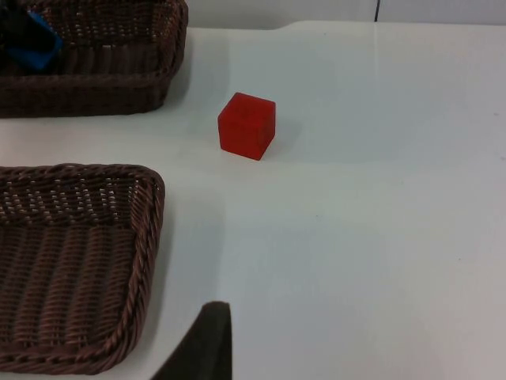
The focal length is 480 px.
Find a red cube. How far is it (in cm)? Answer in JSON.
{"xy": [247, 124], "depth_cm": 51.0}
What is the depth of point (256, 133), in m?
0.511
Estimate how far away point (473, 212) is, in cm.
48.1
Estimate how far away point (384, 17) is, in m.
0.708
